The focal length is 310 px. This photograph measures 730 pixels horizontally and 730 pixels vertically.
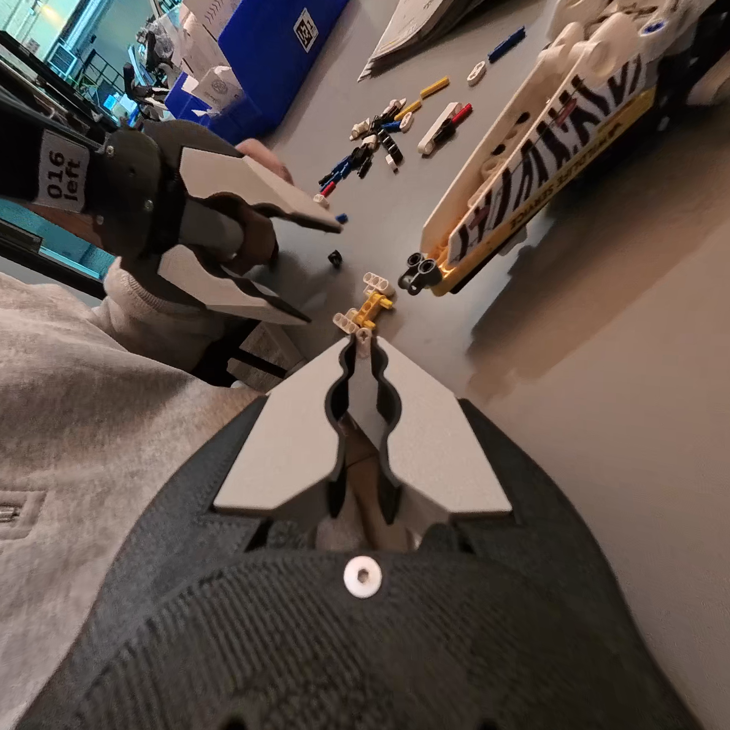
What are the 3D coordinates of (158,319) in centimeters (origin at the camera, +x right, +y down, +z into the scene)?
(-19.6, -4.4, 29.1)

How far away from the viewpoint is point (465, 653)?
4.2cm

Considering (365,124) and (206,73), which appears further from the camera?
(206,73)

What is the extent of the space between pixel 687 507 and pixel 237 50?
1.858 ft

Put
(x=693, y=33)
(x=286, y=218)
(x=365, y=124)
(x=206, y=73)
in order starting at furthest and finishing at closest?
(x=206, y=73) > (x=365, y=124) > (x=286, y=218) > (x=693, y=33)

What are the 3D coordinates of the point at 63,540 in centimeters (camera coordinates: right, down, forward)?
(-14.1, 8.2, 14.3)

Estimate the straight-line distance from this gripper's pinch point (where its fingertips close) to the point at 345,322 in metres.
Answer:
0.041

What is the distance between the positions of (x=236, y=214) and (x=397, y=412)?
195 mm

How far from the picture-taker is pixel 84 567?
14.1cm

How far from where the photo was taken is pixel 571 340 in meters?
0.121

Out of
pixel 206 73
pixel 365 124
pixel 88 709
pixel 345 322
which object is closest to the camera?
pixel 88 709

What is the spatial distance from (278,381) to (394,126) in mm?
436

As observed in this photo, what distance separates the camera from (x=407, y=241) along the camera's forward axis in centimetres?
19.7

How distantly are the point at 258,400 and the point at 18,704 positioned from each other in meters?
0.139

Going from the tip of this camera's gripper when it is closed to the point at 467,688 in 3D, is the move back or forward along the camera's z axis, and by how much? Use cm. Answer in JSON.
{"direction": "back", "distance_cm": 11.3}

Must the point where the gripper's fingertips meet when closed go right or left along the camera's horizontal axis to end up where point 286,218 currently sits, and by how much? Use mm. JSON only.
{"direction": "left", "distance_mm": 43}

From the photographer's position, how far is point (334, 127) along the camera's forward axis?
32.9 centimetres

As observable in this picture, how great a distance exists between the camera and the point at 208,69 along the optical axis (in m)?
0.419

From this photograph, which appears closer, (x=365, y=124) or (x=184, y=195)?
(x=184, y=195)

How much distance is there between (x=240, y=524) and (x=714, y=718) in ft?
0.393

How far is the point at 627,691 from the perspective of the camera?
0.039m

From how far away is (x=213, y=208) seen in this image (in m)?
0.186

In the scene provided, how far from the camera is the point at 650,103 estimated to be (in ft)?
0.365

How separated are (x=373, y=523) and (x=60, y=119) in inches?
33.78

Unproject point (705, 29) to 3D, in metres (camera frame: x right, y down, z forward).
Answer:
(0.122, -0.121, 0.110)

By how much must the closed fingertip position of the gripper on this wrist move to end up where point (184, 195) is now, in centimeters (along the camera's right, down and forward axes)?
(-11.2, -9.0, 3.7)
